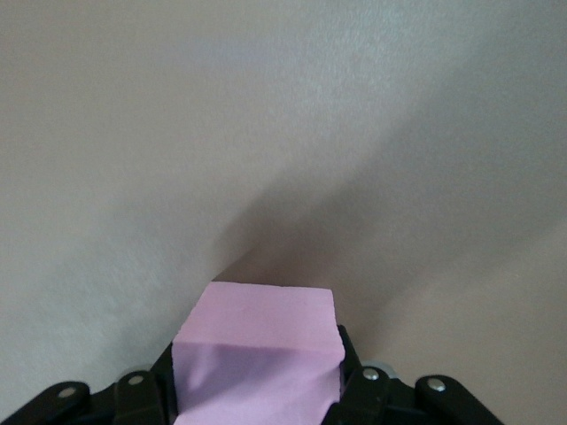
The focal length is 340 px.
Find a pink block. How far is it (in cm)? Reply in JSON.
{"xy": [259, 351], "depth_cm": 11.8}
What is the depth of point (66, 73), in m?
0.16
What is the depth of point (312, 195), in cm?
16.6
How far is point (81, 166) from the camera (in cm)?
16.4
